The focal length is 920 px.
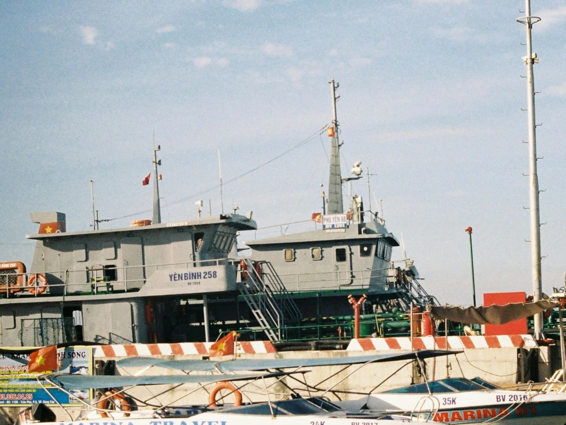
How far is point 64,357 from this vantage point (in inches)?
1073

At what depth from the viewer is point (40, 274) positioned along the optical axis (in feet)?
95.4

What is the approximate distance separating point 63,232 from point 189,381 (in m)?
10.3

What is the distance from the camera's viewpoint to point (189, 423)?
20.3m

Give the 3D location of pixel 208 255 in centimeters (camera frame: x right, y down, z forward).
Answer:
(-236, 137, 2941)

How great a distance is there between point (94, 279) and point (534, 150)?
14.1 metres

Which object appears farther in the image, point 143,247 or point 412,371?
point 143,247

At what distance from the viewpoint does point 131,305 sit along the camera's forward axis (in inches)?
1121

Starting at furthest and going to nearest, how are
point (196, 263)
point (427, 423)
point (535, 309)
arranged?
1. point (196, 263)
2. point (535, 309)
3. point (427, 423)

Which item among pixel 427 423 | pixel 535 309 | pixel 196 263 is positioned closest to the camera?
pixel 427 423

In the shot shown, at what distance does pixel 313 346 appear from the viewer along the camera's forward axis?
26.0 m

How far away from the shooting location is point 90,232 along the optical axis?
29640 millimetres

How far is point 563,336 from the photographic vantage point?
23691 millimetres

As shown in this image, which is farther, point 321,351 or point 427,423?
point 321,351

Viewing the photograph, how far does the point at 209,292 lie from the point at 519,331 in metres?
9.13

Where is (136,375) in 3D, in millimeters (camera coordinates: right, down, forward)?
(-4001, 4433, 24986)

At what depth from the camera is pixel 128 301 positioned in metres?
28.5

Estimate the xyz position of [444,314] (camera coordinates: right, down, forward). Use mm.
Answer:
(4369, 2744, 24773)

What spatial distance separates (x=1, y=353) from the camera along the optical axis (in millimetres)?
27788

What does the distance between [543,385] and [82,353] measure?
43.4 feet

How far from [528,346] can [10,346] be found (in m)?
16.0

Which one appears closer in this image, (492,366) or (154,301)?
(492,366)

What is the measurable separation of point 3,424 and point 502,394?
1524cm
